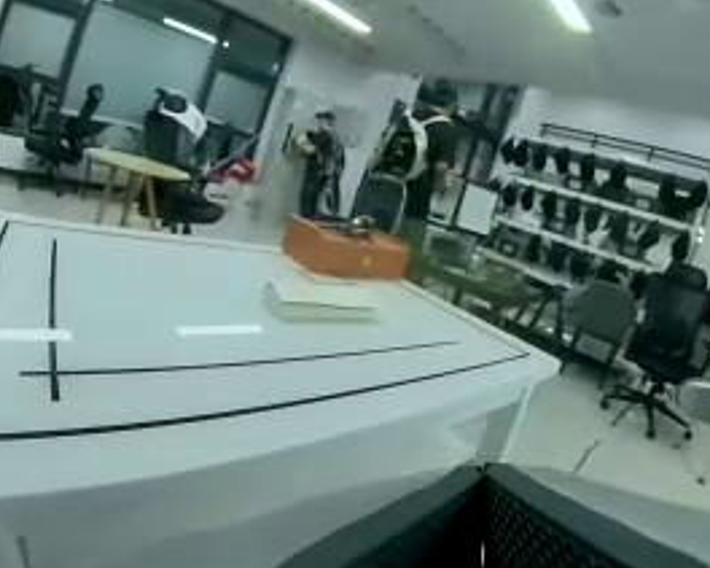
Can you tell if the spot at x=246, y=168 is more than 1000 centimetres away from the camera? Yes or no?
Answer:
no
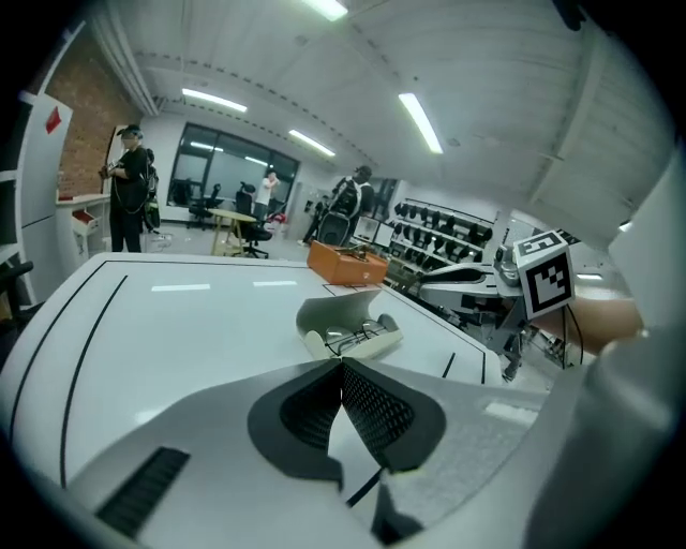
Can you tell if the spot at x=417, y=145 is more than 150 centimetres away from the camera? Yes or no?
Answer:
yes
